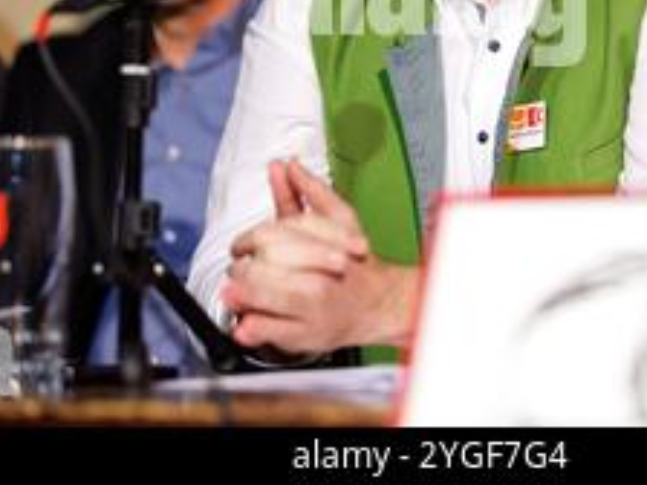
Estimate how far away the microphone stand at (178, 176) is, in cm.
219.7
